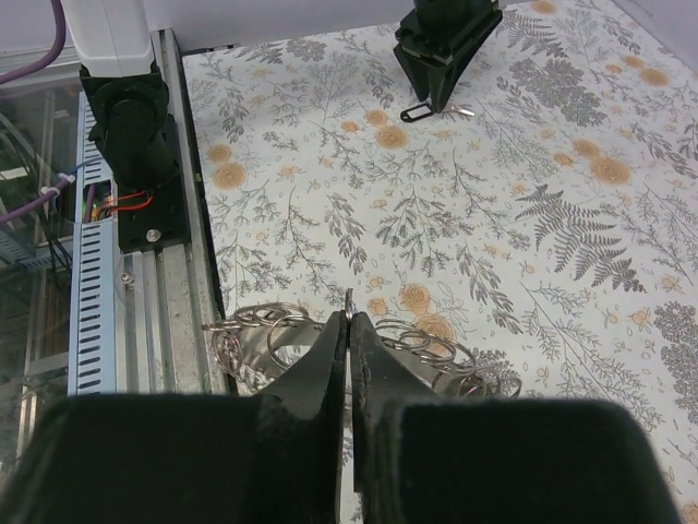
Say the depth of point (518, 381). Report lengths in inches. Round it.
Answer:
15 inches
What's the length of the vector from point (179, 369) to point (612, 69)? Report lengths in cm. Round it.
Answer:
69 centimetres
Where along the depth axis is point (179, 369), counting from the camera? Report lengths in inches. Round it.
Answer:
15 inches
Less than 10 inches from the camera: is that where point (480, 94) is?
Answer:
no
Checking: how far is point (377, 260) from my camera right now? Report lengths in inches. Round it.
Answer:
17 inches
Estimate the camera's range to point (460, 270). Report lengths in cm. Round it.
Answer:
43 centimetres
